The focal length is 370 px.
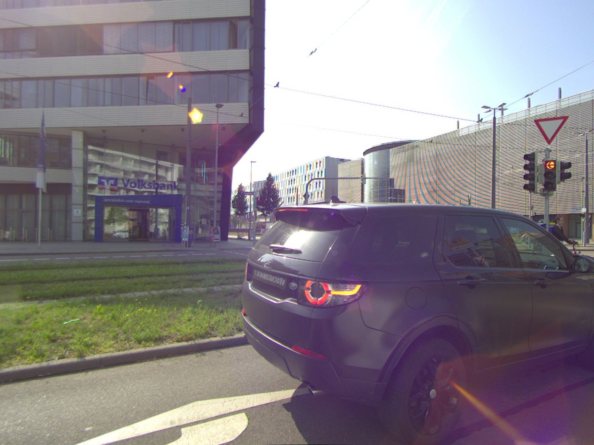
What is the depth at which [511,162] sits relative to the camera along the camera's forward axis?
68139 millimetres

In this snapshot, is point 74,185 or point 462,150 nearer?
point 74,185

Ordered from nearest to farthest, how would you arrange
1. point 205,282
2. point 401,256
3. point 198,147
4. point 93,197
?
point 401,256 < point 205,282 < point 93,197 < point 198,147

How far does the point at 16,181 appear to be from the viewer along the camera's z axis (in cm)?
3114

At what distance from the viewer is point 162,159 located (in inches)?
1672

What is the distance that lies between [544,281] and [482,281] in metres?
0.86

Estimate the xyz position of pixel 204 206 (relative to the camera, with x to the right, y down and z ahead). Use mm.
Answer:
(-9918, -1668, 39758)

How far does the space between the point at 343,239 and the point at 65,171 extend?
3399 centimetres

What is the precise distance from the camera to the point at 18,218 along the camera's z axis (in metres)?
31.4

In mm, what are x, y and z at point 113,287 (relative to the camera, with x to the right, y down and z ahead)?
(-3685, 1265, 7480)

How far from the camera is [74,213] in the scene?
2880 centimetres

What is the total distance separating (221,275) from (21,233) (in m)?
25.9

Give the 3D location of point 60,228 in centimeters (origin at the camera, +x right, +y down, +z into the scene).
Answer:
(-1974, 48, 3138)

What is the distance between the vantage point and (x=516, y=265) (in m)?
3.11

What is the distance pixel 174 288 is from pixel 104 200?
81.6ft

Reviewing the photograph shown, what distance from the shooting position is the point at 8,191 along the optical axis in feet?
103

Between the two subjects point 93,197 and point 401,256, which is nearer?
point 401,256

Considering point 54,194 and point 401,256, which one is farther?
point 54,194

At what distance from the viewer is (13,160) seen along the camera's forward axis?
32.6 metres

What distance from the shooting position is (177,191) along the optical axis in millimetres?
31347

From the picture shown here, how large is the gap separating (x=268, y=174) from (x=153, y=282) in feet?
99.4

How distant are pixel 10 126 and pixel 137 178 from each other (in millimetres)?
9240

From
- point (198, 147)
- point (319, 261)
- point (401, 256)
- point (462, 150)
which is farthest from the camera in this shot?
point (462, 150)
